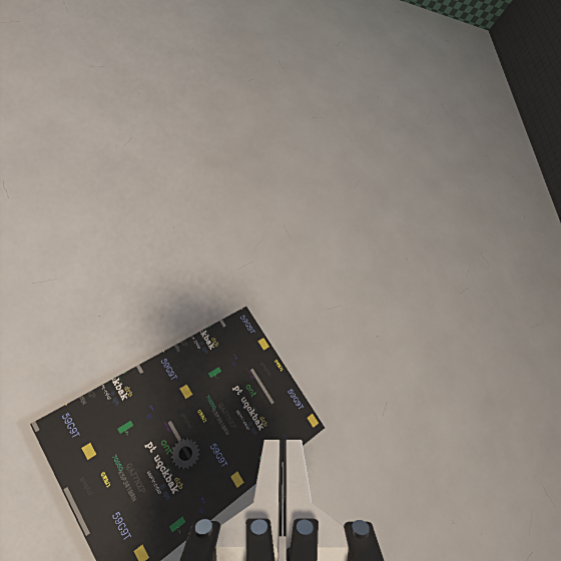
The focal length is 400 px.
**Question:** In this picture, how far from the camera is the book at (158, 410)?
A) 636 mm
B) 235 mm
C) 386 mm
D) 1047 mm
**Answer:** C)

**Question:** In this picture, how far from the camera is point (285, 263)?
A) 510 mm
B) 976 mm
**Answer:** A)

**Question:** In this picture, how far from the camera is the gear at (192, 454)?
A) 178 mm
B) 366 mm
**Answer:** B)

